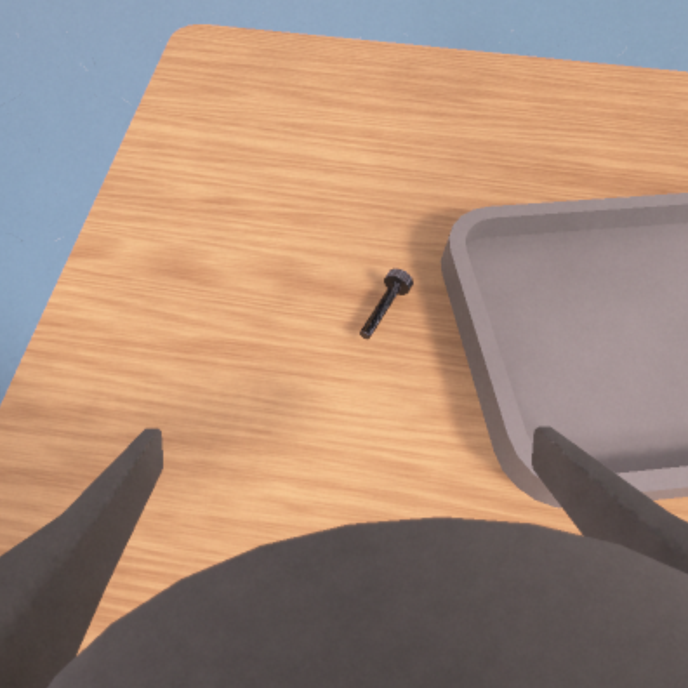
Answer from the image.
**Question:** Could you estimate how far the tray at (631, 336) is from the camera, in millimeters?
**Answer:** 242 mm

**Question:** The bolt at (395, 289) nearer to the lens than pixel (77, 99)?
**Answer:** yes

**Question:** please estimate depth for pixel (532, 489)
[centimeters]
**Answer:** 20 cm

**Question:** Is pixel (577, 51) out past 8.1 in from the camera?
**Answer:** yes

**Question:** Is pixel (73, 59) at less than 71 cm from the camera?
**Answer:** yes

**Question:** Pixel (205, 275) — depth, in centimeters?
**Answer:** 24 cm

